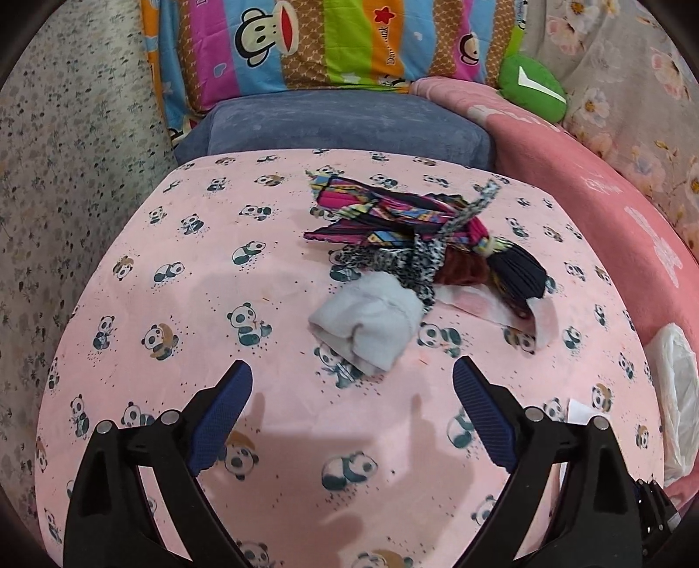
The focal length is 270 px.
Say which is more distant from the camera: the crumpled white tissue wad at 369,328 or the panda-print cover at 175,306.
The panda-print cover.
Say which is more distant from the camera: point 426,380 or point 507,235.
Point 507,235.
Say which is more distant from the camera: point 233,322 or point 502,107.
Point 502,107.
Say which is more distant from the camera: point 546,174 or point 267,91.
Point 267,91.
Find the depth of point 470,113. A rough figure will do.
Around 0.62 metres.
